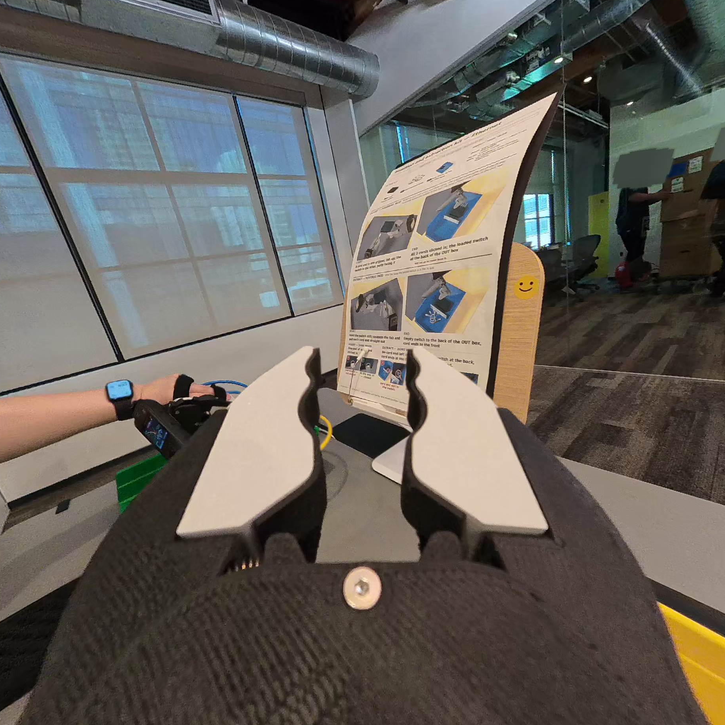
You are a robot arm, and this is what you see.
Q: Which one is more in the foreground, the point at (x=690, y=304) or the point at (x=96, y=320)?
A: The point at (x=96, y=320).
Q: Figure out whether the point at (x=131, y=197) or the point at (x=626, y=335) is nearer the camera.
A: The point at (x=131, y=197).
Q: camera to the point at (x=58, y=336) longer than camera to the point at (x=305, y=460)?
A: Yes.
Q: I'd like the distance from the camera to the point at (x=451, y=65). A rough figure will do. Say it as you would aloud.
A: Two hundred forty-six centimetres.
